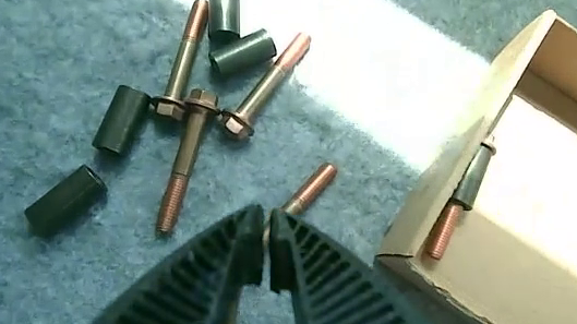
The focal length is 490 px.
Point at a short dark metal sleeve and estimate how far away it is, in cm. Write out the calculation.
Location: (81, 190)
Edges: (52, 187), (76, 217)
Apparent size = √((76 - 52)² + (217 - 187)²) = 38 px
True size ≈ 1.8 cm
Depth = focal length · true size / apparent size = 490 · 1.8 / 38 = 23.2 cm
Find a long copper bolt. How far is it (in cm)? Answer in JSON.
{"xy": [170, 106], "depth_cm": 24.9}
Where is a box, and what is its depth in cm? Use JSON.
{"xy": [539, 263], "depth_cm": 26.5}
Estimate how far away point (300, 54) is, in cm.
27.7
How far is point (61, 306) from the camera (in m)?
0.229
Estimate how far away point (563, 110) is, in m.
0.294
